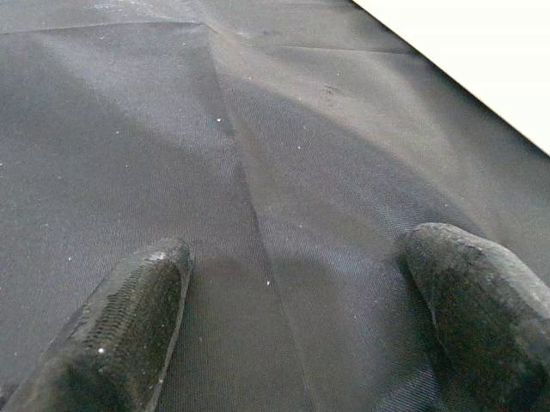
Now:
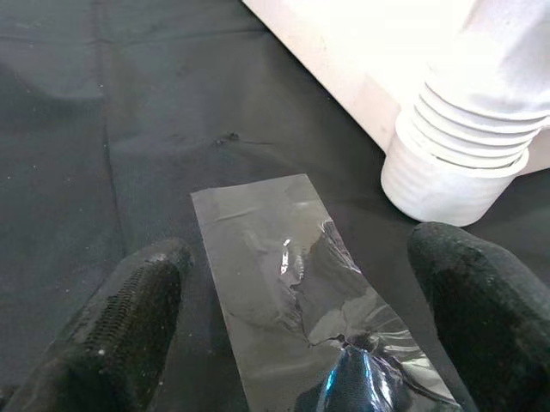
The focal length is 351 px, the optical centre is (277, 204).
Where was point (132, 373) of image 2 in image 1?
on the gripper
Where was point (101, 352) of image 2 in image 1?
on the gripper
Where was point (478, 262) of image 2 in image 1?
on the gripper
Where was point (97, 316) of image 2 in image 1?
on the gripper
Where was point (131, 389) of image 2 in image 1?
on the gripper
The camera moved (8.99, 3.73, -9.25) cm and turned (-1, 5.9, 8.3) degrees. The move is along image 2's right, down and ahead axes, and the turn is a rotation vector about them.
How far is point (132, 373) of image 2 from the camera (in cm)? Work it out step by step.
Match in image 1: it moves with the camera, so can't triangulate
Depth by eye ≈ 6.4 cm
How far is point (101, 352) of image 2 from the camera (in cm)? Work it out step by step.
Match in image 1: it moves with the camera, so can't triangulate
Depth by eye ≈ 5.9 cm
